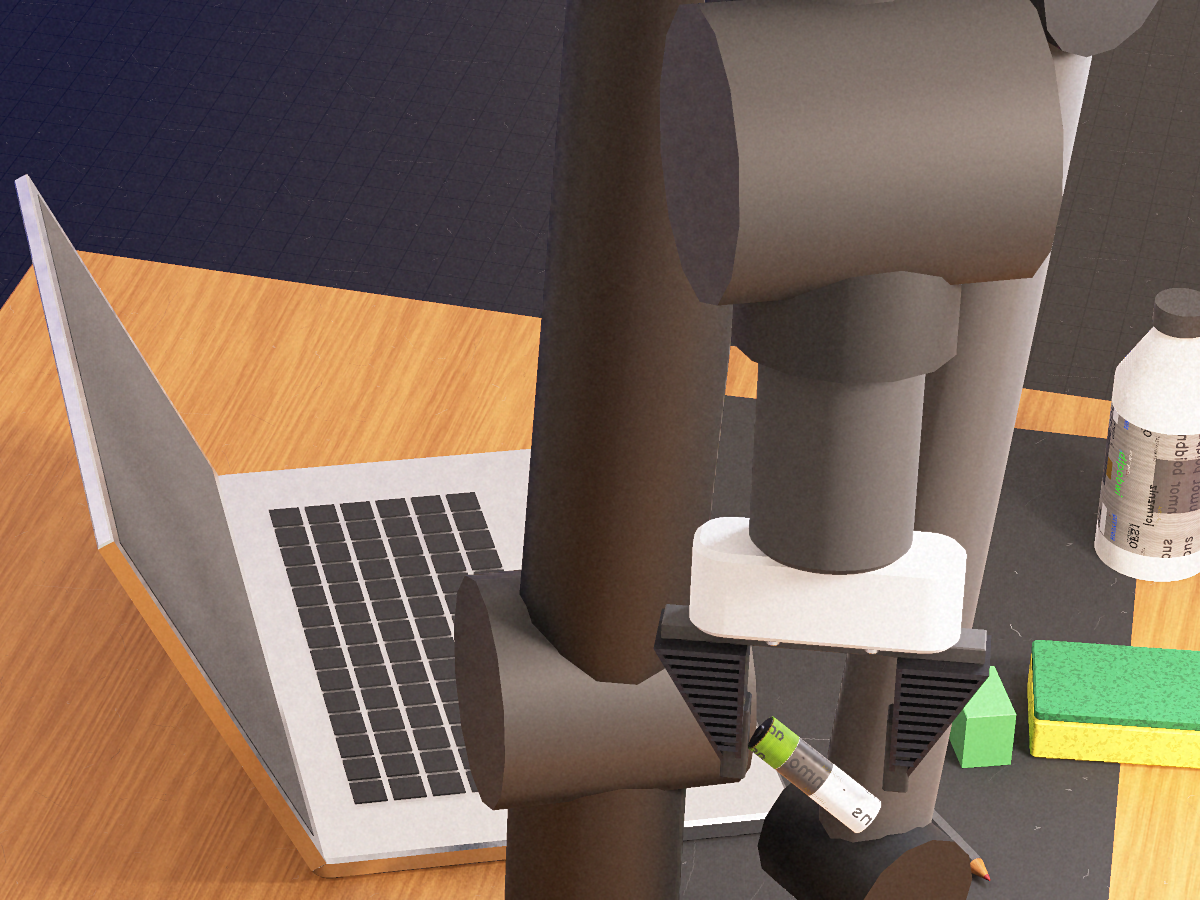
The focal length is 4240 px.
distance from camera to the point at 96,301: 7 ft
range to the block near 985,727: 7 ft
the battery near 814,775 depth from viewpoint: 5 ft
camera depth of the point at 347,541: 7 ft
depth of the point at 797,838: 6 ft
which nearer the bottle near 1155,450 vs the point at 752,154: the point at 752,154
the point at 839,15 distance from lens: 4 ft
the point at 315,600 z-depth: 7 ft
